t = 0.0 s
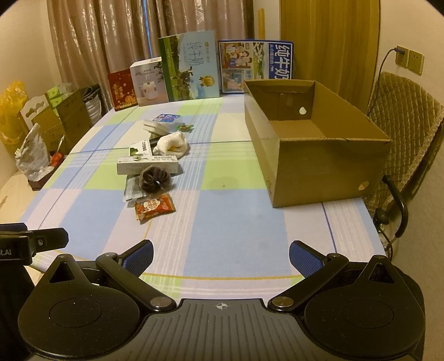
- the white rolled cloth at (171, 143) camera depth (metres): 0.446
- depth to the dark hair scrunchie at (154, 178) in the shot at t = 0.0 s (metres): 0.363
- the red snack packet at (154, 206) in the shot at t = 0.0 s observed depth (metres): 0.341
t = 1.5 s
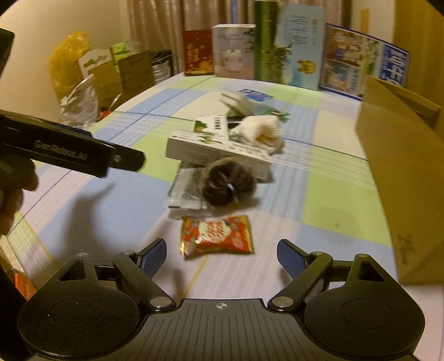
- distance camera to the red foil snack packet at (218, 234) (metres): 0.186
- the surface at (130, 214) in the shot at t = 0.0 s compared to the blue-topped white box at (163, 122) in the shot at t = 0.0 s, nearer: surface at (130, 214) in the shot at t = 0.0 s
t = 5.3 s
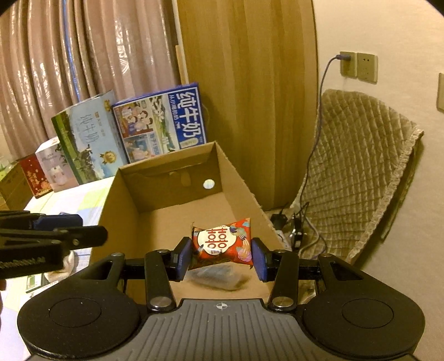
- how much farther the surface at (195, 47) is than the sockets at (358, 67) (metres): 0.102
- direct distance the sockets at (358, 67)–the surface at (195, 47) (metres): 0.521
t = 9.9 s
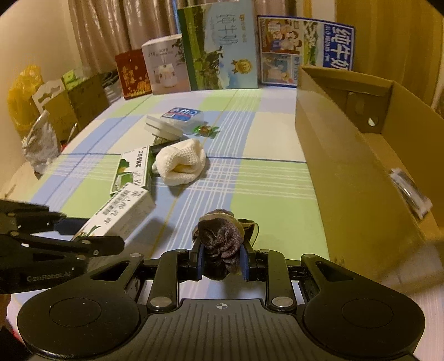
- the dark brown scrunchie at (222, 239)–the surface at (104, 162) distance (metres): 0.353
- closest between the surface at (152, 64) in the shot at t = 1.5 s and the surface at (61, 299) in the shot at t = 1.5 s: surface at (61, 299) in the shot at t = 1.5 s
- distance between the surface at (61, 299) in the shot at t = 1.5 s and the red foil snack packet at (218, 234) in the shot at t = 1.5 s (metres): 0.149
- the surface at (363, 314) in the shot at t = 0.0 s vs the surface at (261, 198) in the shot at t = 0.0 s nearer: surface at (363, 314) in the shot at t = 0.0 s
